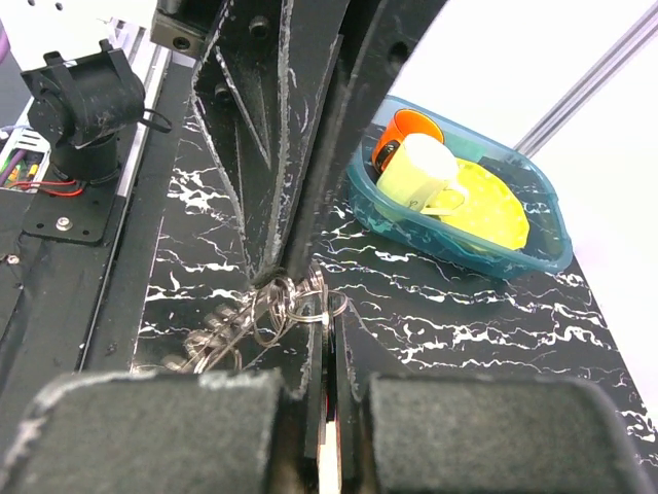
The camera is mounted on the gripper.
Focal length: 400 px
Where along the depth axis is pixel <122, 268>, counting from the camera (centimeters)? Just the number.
41.7

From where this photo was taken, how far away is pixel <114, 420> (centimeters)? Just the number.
3.2

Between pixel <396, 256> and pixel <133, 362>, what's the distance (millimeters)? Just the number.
351

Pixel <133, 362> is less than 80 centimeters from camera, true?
yes

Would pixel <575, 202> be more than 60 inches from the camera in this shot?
no

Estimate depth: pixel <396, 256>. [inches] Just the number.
22.3

